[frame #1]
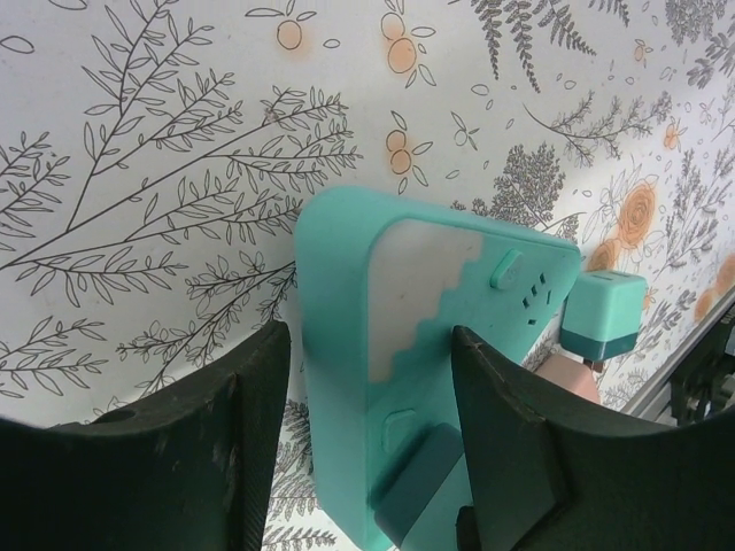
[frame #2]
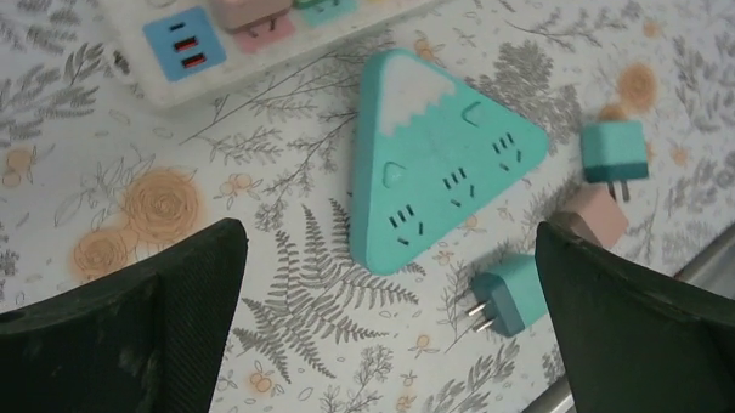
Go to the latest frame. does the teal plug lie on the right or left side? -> Right.
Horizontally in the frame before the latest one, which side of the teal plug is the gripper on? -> Left.
